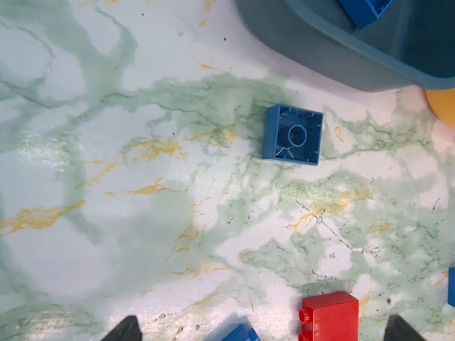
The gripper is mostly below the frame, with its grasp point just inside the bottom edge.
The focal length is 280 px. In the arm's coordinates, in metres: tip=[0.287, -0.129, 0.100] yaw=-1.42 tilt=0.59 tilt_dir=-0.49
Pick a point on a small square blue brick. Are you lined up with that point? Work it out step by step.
Small square blue brick: pixel (292, 137)
Going straight down, the gripper lands at: (203, 255)
Offset right in the image: about 0.054 m
Offset up in the image: about 0.071 m
Image right, in the arm's axes = (cos(yaw), sin(yaw)) = (cos(-1.42), sin(-1.42)) = (0.150, -0.989)
Image up, in the arm's axes = (-sin(yaw), cos(yaw)) = (0.989, 0.150)
Move = offset right * image right + offset up * image up = 0.054 * (0.150, -0.989) + 0.071 * (0.989, 0.150) = (0.078, -0.043) m
New position = tip + move = (0.287, -0.129) + (0.078, -0.043) = (0.365, -0.172) m
Length of the move = sqrt(0.078^2 + (-0.043)^2) = 0.089 m
Lined up (within 0.02 m)? 0.089 >= 0.02, so no
